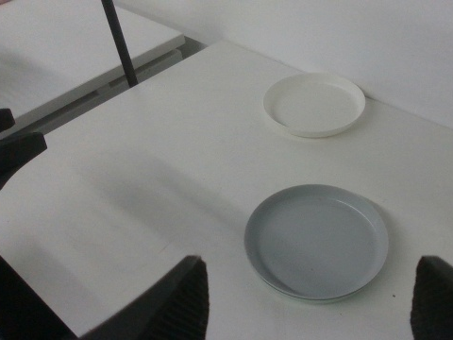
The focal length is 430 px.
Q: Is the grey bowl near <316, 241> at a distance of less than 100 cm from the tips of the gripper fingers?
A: yes
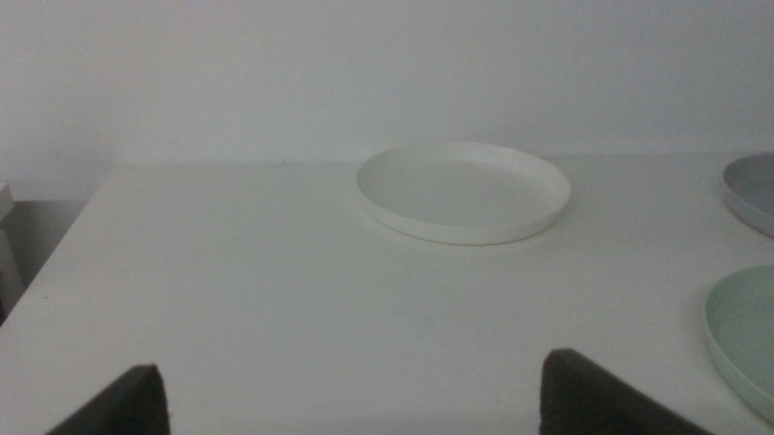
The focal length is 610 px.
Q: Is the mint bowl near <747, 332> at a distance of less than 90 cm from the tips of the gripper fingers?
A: yes
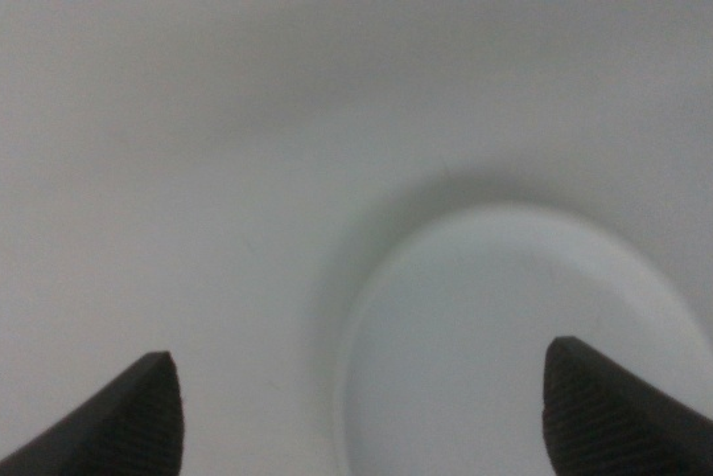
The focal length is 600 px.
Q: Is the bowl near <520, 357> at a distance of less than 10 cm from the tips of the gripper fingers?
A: no
